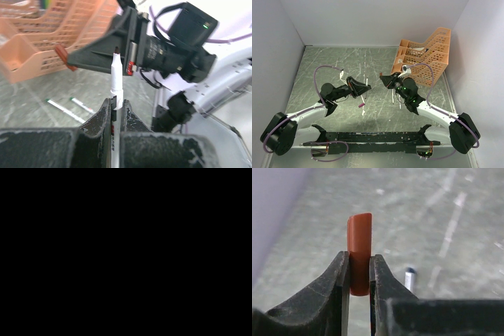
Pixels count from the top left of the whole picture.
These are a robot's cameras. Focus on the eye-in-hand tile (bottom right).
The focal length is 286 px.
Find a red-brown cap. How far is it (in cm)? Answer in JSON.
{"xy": [359, 240], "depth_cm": 14.3}
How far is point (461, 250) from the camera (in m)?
0.37
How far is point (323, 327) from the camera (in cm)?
7.1
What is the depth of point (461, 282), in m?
0.35
